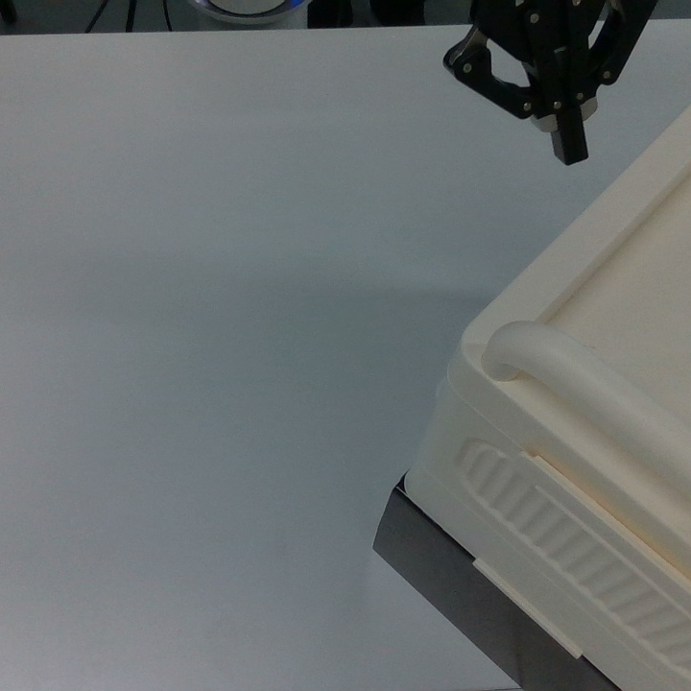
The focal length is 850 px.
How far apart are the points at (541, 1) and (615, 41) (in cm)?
5.4
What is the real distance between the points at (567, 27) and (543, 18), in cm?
1.8
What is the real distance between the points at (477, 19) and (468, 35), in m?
0.013
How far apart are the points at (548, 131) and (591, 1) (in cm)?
7.9
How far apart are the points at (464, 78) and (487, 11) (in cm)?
3.8
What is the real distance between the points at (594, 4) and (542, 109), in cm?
6.5
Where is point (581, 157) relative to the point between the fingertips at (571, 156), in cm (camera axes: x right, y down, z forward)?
0.3, 0.3, -1.1
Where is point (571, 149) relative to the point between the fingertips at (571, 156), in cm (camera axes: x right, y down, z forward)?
-0.4, -0.2, -1.5
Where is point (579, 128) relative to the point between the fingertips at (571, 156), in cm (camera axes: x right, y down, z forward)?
-0.2, -1.3, -2.2
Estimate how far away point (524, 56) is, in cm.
50.3
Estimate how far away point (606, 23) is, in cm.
51.7
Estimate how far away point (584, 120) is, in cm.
53.4
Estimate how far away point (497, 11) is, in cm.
48.6
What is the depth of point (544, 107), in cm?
52.2
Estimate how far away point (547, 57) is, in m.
0.498
